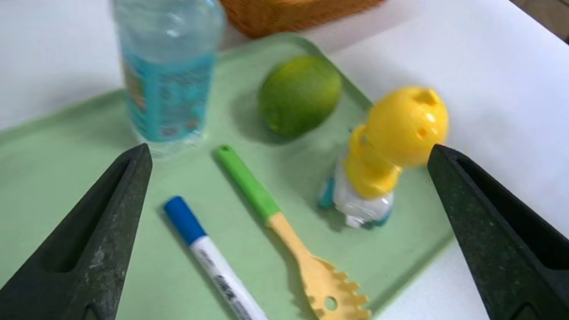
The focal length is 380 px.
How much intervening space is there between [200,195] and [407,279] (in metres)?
0.178

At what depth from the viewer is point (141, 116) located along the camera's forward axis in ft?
0.858

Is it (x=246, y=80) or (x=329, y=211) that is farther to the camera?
(x=246, y=80)

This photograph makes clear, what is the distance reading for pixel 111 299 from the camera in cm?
8.2

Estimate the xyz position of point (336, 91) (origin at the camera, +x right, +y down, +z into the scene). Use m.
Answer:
(0.044, -0.058, 0.327)

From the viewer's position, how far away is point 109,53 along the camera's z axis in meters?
0.350

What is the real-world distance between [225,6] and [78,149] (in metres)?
0.230

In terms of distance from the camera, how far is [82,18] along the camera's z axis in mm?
365

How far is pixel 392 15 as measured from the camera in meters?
0.516

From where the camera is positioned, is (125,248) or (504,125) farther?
(504,125)

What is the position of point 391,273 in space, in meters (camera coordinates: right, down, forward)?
(0.086, 0.092, 0.307)

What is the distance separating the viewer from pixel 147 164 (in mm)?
115

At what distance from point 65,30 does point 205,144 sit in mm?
186

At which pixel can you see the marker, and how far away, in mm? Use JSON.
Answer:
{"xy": [231, 283], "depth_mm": 250}

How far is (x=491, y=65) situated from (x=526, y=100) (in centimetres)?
6.2

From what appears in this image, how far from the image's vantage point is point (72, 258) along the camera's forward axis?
7.5 cm

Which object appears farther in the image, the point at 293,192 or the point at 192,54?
the point at 293,192

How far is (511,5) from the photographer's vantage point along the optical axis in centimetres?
62.0
